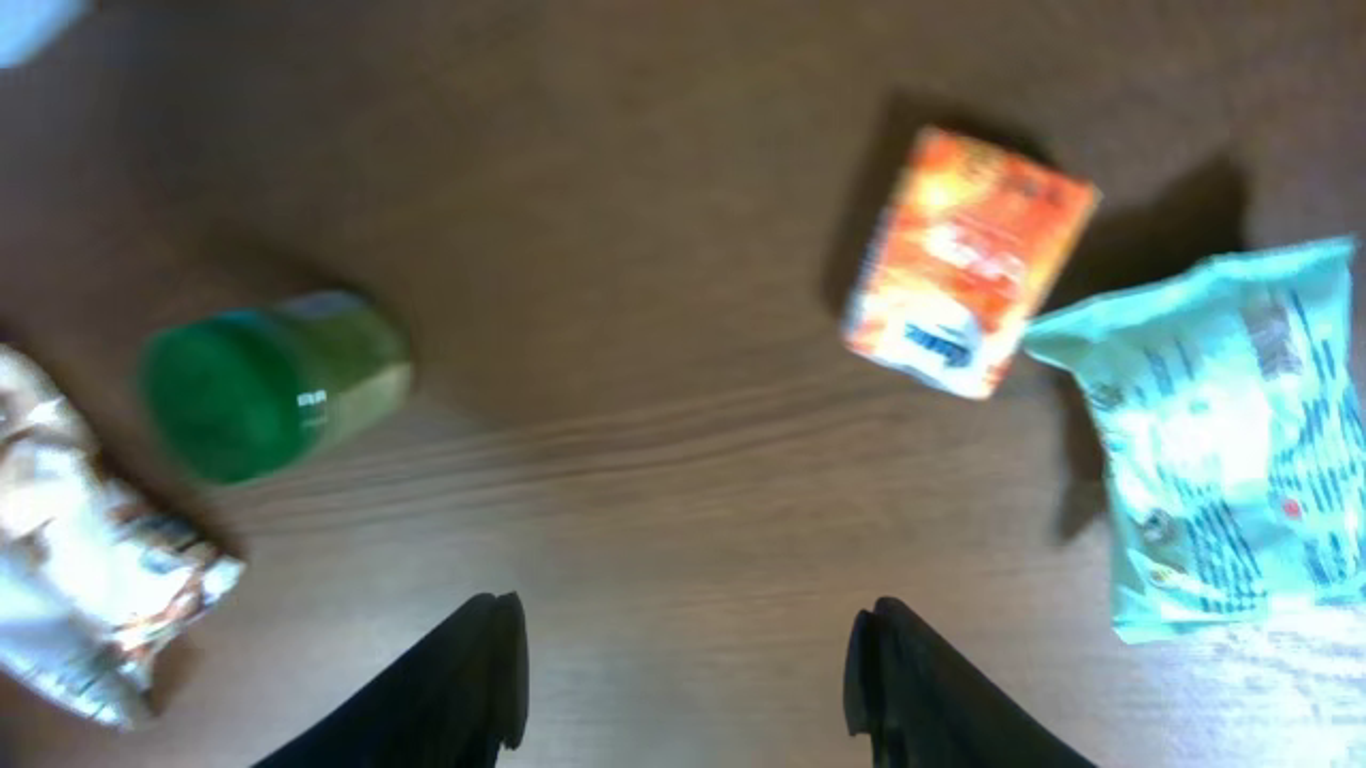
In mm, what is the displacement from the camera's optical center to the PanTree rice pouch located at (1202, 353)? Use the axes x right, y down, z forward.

(162, -9, 211)

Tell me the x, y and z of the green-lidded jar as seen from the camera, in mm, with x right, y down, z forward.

(-154, -2, 267)

